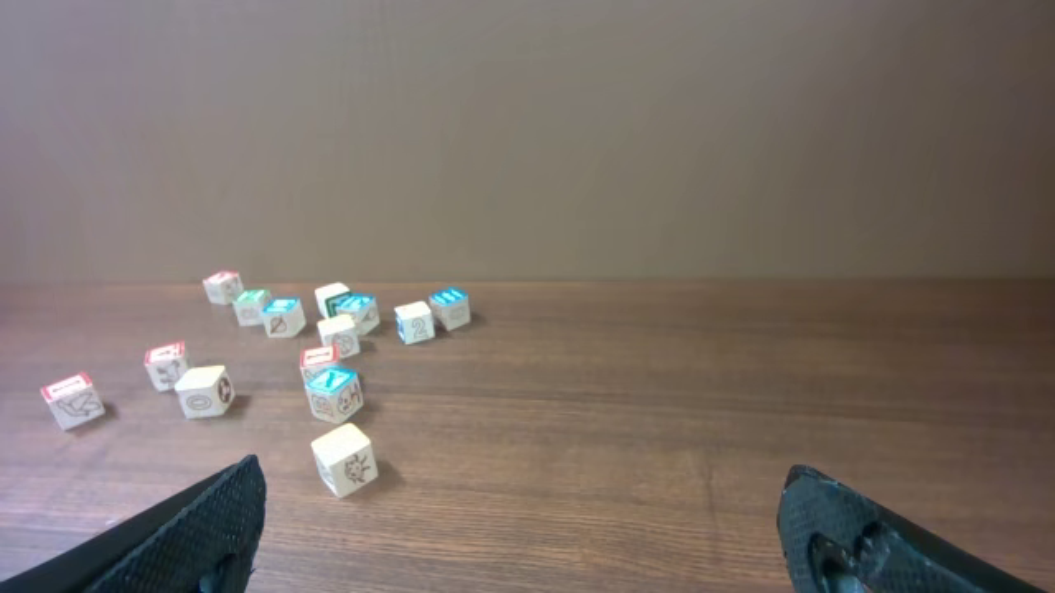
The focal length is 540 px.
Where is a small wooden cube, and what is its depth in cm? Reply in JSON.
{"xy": [203, 386], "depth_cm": 42.6}
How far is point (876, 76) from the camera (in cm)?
51.6
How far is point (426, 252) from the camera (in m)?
0.655
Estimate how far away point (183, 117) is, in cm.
61.2
